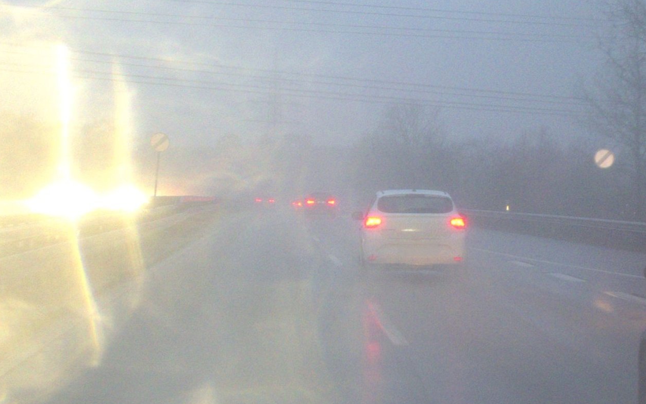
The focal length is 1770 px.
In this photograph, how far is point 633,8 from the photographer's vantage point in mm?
53713

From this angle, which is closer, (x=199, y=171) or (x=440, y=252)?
(x=440, y=252)

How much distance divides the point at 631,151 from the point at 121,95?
1564 centimetres

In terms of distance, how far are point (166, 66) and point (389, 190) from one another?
27.0 meters

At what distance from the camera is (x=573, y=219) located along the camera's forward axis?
5435 centimetres

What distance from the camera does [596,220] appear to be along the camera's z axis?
178 ft

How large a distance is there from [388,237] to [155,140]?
26.9 metres

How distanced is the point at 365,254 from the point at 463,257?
4.99 feet

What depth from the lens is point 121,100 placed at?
175 feet

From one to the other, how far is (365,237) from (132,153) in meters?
27.0

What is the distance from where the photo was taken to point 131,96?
53.3 m

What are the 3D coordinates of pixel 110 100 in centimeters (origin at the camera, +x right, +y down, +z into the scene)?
(-642, -303, 5334)

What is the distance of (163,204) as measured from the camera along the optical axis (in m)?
53.6

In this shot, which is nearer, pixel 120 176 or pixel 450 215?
pixel 450 215

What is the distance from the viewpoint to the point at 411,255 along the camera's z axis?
27.2 meters

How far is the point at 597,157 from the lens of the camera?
54.1 meters

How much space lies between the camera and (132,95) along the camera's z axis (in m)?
53.3

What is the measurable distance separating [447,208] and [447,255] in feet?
2.38

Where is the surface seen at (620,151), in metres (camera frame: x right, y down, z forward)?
(9.11, -1.52, 54.11)

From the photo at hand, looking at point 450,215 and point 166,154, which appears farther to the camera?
point 166,154

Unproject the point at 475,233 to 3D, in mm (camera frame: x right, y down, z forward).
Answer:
(2346, 486, 27209)
